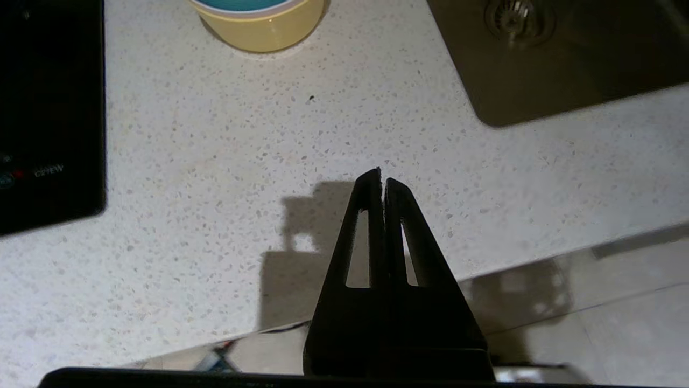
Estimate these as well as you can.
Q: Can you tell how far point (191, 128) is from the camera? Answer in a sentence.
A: From the lens, point (191, 128) is about 27.9 cm away.
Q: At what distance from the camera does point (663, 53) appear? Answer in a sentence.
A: Seen from the camera, point (663, 53) lies at a depth of 28.8 cm.
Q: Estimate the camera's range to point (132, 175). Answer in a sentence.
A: Looking through the camera, point (132, 175) is about 26.7 cm away.
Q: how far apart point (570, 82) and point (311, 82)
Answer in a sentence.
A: The distance from point (570, 82) to point (311, 82) is 21.0 cm.
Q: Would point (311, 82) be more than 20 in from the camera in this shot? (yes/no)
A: no
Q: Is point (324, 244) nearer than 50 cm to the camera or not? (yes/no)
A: yes
